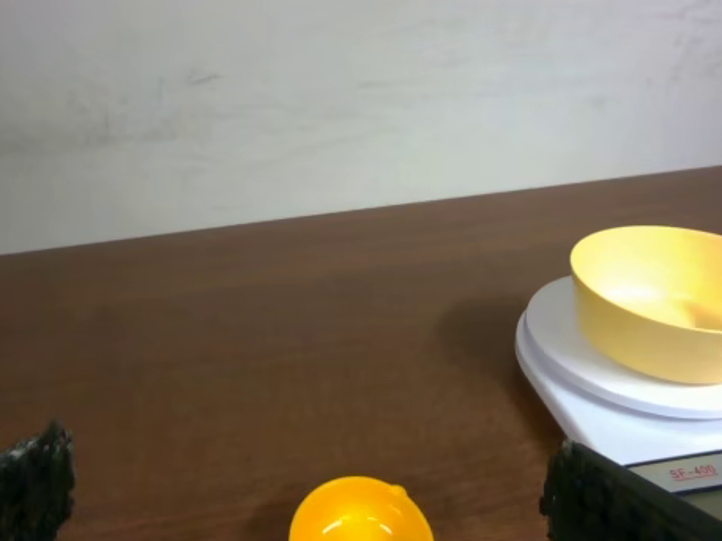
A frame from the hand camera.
Query: Which vertical edge of the picture, left or right, is furthest from the white scale @ x=721, y=440?
Result: left
Query: To set a sponge in the same half of the image as the pale yellow bowl @ x=692, y=302, should the robot put it in the right or left half?
Result: right
